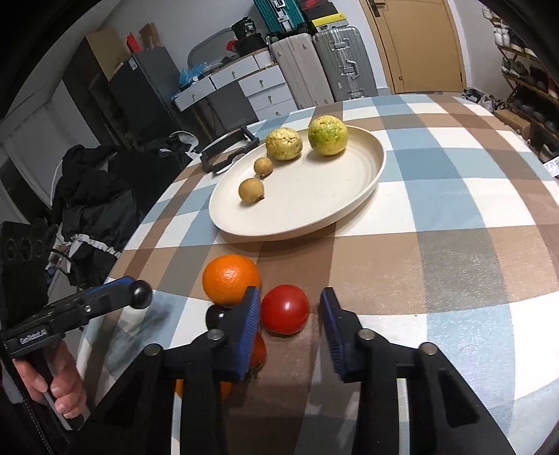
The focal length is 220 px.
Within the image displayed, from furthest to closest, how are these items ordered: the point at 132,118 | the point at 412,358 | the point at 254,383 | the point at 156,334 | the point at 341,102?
the point at 132,118 > the point at 341,102 > the point at 156,334 > the point at 254,383 > the point at 412,358

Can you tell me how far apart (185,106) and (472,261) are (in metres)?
2.317

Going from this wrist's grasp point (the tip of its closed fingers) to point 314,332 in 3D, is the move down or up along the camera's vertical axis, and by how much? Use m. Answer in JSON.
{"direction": "down", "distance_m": 0.023}

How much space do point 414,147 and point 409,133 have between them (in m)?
0.044

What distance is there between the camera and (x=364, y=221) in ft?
0.581

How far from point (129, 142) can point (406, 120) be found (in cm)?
294.6

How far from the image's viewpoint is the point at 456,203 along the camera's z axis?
14.8 cm

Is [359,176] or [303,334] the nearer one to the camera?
[303,334]

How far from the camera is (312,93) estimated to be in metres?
1.621

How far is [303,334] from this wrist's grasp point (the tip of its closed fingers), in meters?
0.028

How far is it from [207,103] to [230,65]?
2.664 ft

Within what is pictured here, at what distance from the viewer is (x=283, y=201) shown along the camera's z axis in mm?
231

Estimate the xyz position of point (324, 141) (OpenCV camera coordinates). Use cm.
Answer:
(4.1, -11.8, 23.0)

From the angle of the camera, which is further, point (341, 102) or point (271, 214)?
point (341, 102)

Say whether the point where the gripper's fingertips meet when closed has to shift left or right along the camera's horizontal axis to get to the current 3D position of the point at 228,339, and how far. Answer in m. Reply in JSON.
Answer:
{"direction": "left", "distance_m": 0.026}

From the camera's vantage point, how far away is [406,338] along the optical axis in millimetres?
107

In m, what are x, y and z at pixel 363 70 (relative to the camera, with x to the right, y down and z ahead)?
(0.683, -1.588, 1.425)

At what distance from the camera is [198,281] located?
0.206m

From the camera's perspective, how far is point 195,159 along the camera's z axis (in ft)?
1.692

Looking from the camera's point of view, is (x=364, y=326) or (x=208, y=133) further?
(x=208, y=133)

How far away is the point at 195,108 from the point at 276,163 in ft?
7.681

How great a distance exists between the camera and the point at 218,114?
82.36 inches

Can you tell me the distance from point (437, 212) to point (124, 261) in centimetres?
47.8

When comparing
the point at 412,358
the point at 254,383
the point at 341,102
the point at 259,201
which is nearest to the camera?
the point at 412,358

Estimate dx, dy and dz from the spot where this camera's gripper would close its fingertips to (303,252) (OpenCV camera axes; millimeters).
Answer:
(10, -28, 52)

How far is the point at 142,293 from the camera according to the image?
0.487 feet

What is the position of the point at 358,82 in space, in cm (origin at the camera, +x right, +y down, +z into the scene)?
(65.6, -151.1, 153.9)
